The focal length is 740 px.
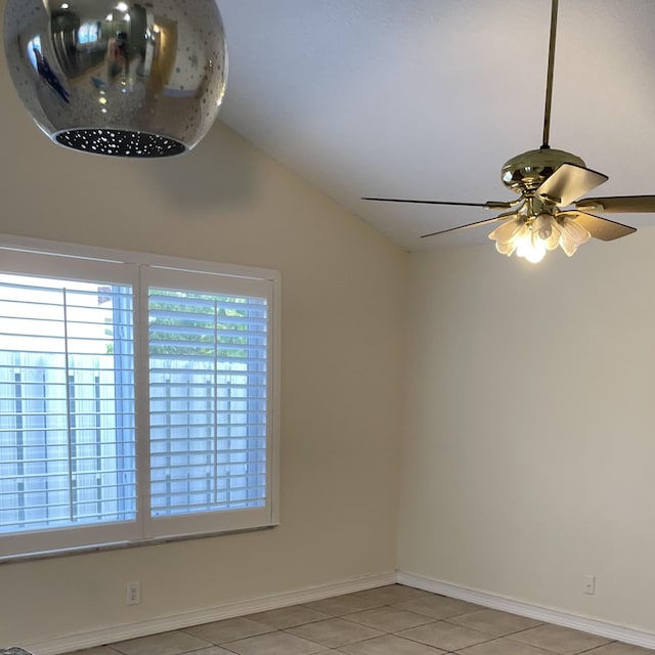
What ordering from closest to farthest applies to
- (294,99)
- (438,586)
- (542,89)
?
(542,89) < (294,99) < (438,586)

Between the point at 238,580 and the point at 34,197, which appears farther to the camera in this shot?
the point at 238,580

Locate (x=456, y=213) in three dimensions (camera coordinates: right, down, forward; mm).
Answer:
(791, -697, 4520)

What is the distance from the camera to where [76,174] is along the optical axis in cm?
380

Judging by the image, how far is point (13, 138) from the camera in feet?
11.8

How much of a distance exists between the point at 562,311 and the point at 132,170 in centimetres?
262

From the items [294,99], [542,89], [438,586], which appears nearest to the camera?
[542,89]

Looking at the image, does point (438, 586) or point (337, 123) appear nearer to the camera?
point (337, 123)

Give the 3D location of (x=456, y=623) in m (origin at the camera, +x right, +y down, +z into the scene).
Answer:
(0.76, 1.74, 4.35)

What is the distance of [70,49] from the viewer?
0.79 m

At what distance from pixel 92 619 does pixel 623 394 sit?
3107 millimetres

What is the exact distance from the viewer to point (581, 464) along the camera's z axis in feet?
14.2

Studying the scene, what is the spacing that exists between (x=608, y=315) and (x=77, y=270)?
2934 mm

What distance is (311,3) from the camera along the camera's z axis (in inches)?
122

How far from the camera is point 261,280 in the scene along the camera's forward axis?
452cm

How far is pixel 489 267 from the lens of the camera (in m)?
4.83

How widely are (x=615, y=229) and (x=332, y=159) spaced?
2126 millimetres

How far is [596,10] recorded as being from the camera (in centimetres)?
271

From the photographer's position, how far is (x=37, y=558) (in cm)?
361

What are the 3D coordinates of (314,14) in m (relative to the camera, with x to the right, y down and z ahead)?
(-0.05, -1.34, 3.18)

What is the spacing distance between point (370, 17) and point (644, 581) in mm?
3223

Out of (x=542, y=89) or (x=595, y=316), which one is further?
(x=595, y=316)

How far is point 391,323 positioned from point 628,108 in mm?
2376
